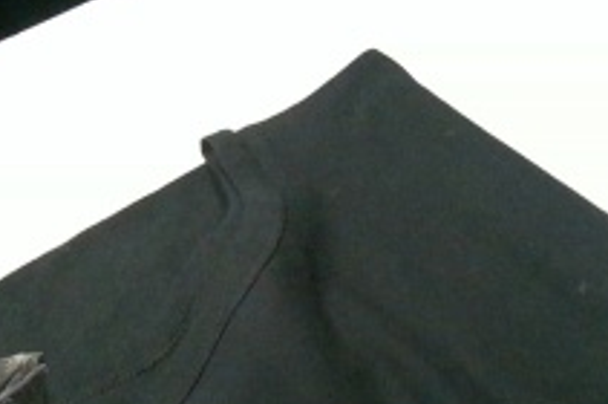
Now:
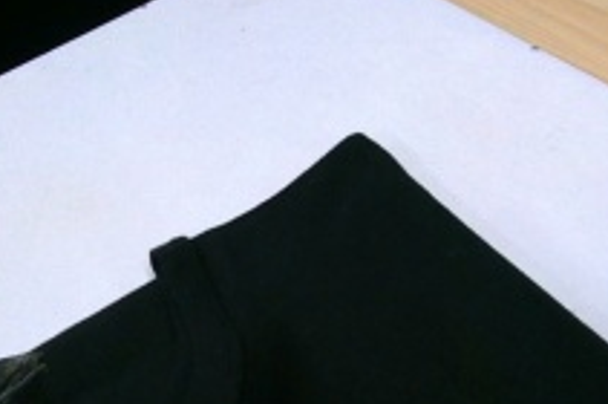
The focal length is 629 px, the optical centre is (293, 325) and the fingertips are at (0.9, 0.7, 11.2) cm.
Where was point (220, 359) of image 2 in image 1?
[264, 216]
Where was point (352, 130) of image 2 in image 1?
[368, 46]
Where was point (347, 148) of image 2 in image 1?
[364, 61]
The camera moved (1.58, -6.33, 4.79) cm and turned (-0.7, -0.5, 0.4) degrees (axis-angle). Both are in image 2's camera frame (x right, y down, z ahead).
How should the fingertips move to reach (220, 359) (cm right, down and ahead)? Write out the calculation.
In image 1: (264, 216)
Lens distortion: small
With the camera's turn undone = (264, 216) rotated by (0.7, 0.5, -0.4) degrees = (269, 208)
Shift in y = 208 - 359 = -151 px
Pixels from centre = 208 - 325 = -117 px
Depth = (focal length · move down - pixels from centre · move ahead) / shift = (629 · (-6.33) - (-117) · 4.79) / (-151) = (-3981.57 - (-560.43)) / (-151) = -3421.14 / (-151) = 22.7 cm
Right of the camera = (x - centre x) · depth / focal length = (220 - 293) · 22.7 / 629 = -2.6 cm
Down from the camera = (y - centre y) · depth / focal length = (359 - 325) · 22.7 / 629 = 1.2 cm
Offset = (right, down, depth) - fingertips = (-2.6, 1.2, 22.7) - (0.9, 0.7, 11.2) = (-3.5, 0.5, 11.5) cm
Between the fingers? no
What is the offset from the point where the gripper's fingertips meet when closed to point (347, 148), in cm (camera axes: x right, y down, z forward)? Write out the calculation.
In image 1: (364, 61)
Lens distortion: small
With the camera's turn undone = (364, 61) rotated by (0.7, 0.5, -0.4) degrees = (368, 51)
Shift in y = 51 - 148 = -97 px
Pixels from centre = 51 - 325 = -274 px
Depth = (focal length · move down - pixels from centre · move ahead) / shift = (629 · (-6.33) - (-274) · 4.79) / (-97) = (-3981.57 - (-1312.46)) / (-97) = -2669.11 / (-97) = 27.5 cm
Right of the camera = (x - centre x) · depth / focal length = (347 - 293) · 27.5 / 629 = 2.4 cm
Down from the camera = (y - centre y) · depth / focal length = (148 - 325) · 27.5 / 629 = -7.7 cm
Offset = (right, down, depth) - fingertips = (2.4, -7.7, 27.5) - (0.9, 0.7, 11.2) = (1.5, -8.4, 16.3) cm
Between the fingers? no
